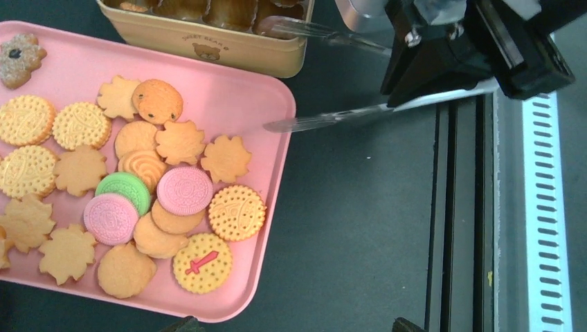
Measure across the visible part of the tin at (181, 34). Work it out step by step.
True size ≈ 17.4 cm
Opposite edges: (109, 19), (303, 60)
Size in pixels = √((303 − 109)² + (60 − 19)²) = 198 px
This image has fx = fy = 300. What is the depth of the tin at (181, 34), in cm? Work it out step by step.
Depth = focal length × true size ÷ size in pixels = 300 × 17.4 ÷ 198 = 26.4 cm
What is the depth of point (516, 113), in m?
0.306
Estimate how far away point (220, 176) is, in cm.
25.6
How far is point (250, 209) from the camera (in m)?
0.253
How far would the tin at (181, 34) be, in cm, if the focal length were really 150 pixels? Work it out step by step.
Depth = focal length × true size ÷ size in pixels = 150 × 17.4 ÷ 198 = 13.2 cm
